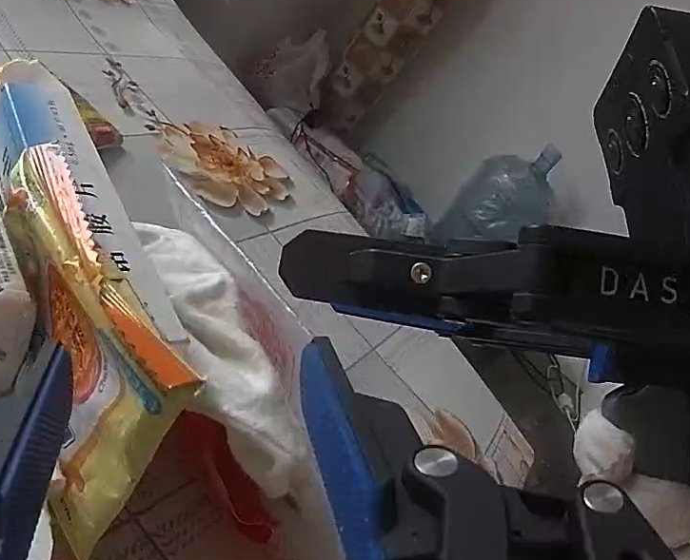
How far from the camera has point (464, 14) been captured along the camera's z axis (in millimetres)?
1667

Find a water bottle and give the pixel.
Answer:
(501,196)

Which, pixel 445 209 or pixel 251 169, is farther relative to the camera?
pixel 445 209

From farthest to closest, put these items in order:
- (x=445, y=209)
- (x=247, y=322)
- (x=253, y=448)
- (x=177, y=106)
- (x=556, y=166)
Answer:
1. (x=445, y=209)
2. (x=556, y=166)
3. (x=177, y=106)
4. (x=247, y=322)
5. (x=253, y=448)

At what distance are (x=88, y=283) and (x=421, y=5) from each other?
63.84 inches

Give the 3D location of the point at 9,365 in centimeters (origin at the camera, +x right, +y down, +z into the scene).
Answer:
(-11.1, 3.2, 17.3)

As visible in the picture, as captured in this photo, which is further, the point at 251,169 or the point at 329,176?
the point at 329,176

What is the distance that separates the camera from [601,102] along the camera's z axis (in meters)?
0.215

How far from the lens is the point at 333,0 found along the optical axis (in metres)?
1.662

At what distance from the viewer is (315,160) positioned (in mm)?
1507

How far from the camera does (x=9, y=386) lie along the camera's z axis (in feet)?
0.604

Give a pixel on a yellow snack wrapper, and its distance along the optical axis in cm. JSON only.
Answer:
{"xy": [110, 395], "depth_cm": 13.3}

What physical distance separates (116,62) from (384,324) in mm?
284

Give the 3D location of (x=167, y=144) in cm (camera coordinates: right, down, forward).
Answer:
(-11.7, -9.1, 37.1)

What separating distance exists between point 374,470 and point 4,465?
0.053 metres

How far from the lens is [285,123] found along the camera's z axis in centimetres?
154.0

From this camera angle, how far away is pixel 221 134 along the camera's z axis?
0.427 m

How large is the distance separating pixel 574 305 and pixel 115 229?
142 millimetres

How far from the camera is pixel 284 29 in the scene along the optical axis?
1588 millimetres
